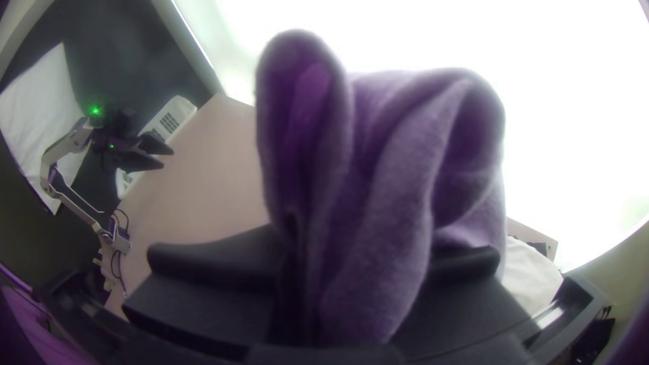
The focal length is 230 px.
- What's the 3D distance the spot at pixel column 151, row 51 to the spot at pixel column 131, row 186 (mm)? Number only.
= 1122
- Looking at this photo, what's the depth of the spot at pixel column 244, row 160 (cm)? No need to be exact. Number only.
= 59
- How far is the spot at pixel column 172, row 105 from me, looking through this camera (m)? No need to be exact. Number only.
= 1.08
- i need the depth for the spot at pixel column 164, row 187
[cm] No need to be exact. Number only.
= 64
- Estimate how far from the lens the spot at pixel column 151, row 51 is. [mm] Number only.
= 1223
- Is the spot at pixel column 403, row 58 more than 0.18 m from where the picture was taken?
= yes
